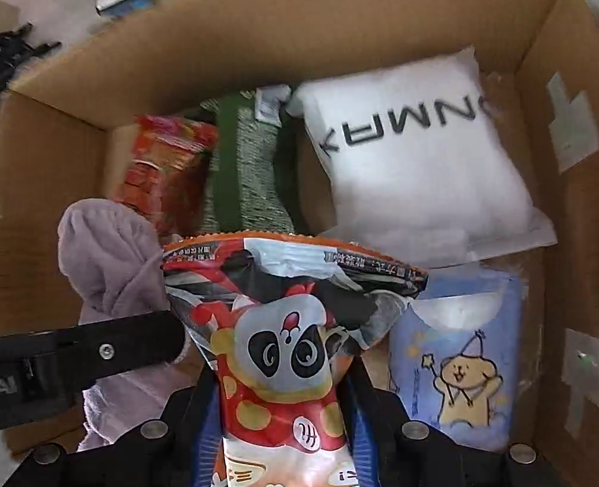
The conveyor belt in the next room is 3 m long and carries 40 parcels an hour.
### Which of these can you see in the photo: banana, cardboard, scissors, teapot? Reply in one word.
Cardboard

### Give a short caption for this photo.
Gripper lifting a bag from a box

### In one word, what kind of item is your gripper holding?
Bag

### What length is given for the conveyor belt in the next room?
3 m

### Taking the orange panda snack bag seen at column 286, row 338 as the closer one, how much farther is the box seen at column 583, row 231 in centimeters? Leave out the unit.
4.3

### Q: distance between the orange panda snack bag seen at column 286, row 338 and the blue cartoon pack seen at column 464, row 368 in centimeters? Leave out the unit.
11.9

